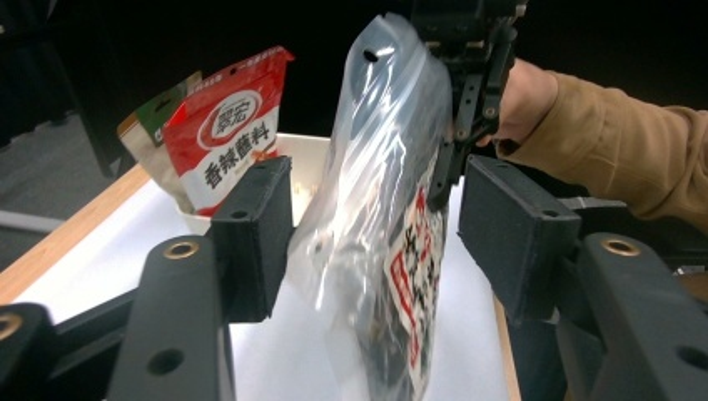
Query: Give me the depth of the spot at pixel (85, 141).
Result: 204.0 centimeters or so.
Query: How far back from the lens is the spot at pixel (693, 147)?
Result: Close to 33.4 centimeters.
Query: How far apart are the spot at pixel (85, 141) and the spot at pixel (693, 147) in real space, point to point?
Result: That's roughly 252.4 centimeters.
